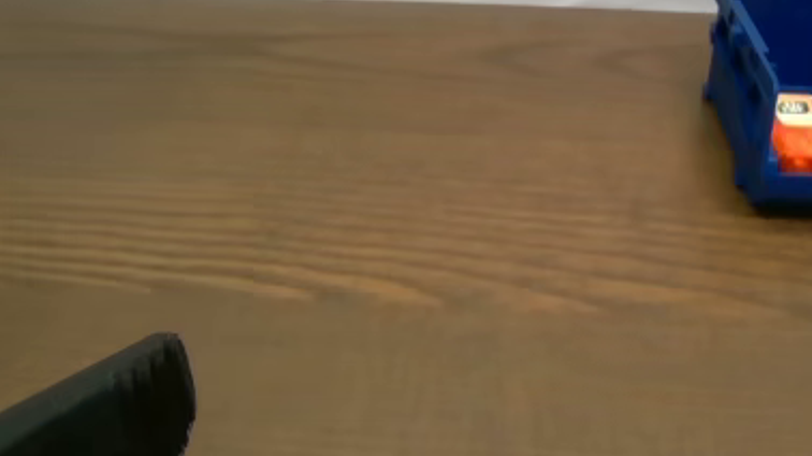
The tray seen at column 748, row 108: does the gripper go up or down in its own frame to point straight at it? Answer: down
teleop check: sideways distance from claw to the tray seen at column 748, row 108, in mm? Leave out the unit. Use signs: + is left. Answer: -110
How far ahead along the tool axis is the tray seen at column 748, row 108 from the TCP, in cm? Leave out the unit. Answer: 28.1
